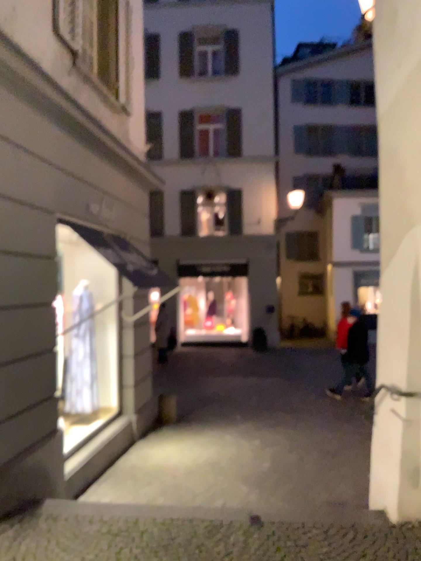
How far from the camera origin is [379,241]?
3.68 meters

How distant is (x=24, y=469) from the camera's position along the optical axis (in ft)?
12.1

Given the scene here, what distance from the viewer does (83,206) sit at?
16.0 ft

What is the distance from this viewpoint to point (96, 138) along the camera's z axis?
4996mm

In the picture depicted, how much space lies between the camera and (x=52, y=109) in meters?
4.07

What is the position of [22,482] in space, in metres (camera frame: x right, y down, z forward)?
(-1.46, 1.61, 3.67)

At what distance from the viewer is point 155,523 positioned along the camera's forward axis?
10.8 feet

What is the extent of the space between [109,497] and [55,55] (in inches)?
171

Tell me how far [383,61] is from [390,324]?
2.01 metres

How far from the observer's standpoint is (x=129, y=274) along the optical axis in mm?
4758

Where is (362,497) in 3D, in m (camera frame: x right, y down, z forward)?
(1.28, 1.88, 3.97)

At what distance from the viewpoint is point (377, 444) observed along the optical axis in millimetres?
3334

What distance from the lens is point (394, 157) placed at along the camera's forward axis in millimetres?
3422

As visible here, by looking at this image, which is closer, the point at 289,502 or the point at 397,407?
the point at 397,407

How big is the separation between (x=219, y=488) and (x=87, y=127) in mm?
3885

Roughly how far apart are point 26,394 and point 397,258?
298 centimetres

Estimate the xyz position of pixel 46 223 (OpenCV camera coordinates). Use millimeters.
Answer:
(-1422, -442, 4113)

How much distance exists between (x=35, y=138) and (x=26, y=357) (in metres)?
1.78

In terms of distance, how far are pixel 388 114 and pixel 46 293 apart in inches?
121
